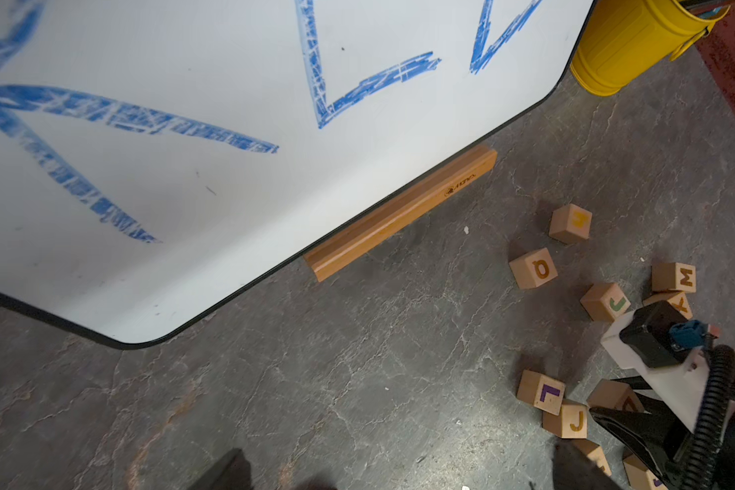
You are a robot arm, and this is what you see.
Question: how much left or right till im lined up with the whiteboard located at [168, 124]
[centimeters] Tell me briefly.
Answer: Just about 9.8cm to the left.

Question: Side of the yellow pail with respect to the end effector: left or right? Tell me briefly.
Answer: Hmm, right.

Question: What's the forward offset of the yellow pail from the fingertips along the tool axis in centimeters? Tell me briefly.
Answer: 33.8cm in the pointing direction.

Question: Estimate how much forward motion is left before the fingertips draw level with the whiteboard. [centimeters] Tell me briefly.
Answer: Roughly 8.9cm ahead of the tips.

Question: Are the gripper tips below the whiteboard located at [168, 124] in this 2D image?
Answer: Yes.

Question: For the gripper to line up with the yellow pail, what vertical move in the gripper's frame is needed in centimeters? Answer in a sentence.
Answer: Move 14.2cm up.

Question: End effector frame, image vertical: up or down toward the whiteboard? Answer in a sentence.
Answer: Head up to aim at the whiteboard.

